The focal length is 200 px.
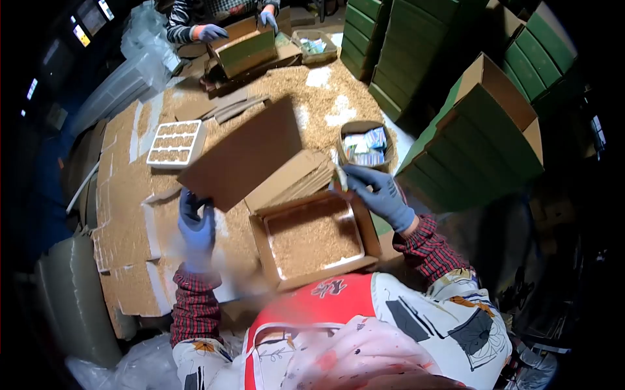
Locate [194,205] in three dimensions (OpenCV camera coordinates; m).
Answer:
(-0.211, 0.019, 0.327)

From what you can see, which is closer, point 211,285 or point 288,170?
point 211,285

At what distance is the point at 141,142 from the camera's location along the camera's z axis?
77.9 cm

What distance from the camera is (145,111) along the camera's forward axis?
2.687 feet

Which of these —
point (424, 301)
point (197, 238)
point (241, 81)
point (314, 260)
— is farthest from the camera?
point (241, 81)

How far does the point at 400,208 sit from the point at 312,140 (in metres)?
0.486

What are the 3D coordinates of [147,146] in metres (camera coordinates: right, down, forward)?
(-0.844, -0.257, 0.772)

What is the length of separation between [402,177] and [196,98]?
1.012 m

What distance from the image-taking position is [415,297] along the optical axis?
0.803ft

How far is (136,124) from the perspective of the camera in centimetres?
76.0

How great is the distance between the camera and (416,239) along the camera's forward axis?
34.5 cm

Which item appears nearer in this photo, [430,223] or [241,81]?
[430,223]

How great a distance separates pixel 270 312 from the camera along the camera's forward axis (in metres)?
0.276

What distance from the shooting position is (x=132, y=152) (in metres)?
0.717

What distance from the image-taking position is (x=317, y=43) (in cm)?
84.9

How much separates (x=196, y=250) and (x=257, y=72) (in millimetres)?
780

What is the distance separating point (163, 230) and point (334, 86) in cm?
101.5

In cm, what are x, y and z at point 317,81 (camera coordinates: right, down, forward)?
(4.3, -53.5, 83.6)

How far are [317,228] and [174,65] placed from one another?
2374 millimetres

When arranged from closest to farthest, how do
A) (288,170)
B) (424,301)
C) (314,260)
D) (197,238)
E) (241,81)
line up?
(424,301) < (197,238) < (314,260) < (288,170) < (241,81)

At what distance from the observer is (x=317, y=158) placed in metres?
0.676

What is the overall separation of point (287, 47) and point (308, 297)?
40.36 inches

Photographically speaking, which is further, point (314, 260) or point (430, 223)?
point (314, 260)
